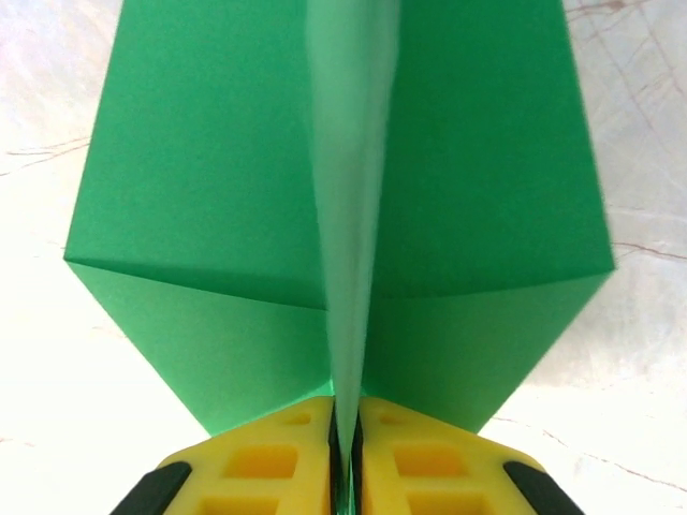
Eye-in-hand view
What's the z-distance of the spot at pixel (321, 274) from the camera in inches? Answer: 3.3
What distance separates the spot at pixel (441, 255) from the spot at pixel (307, 46) in inches? Answer: 1.8
Is the spot at pixel (17, 279) in excess of 10 inches from the lens? Answer: No.
How far off is the spot at pixel (307, 46) from whoever took this picture in inches? Answer: 3.0
What's the camera depth reading for the spot at pixel (441, 255) in inches? Answer: 3.3
how far away is the spot at pixel (88, 90) from the camera in this shot
Report lengths in inches. Answer: 3.7
